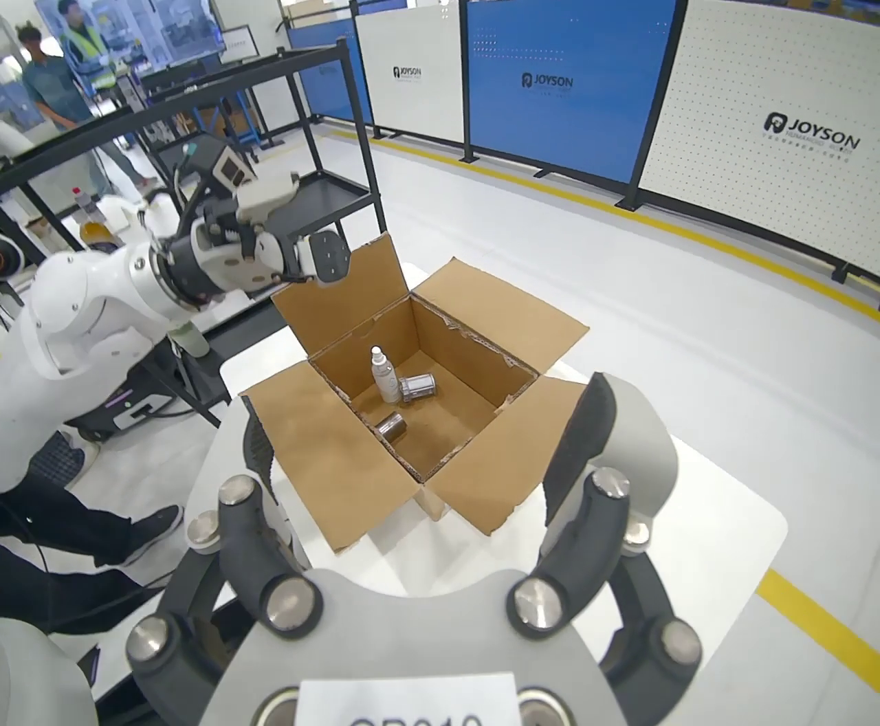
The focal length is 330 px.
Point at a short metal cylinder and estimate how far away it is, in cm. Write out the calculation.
Location: (416, 386)
Opposite edges: (400, 391), (435, 384)
Span in pixels = sqrt((435 - 400)**2 + (391 - 384)**2) = 36 px
Physical span ~ 6.6 cm
Depth = focal length * physical span / span in pixels = 330 * 6.6 / 36 = 60.5 cm
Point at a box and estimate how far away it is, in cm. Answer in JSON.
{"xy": [478, 445], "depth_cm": 41.9}
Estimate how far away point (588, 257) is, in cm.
185.8
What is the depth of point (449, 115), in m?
2.736
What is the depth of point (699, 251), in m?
1.764
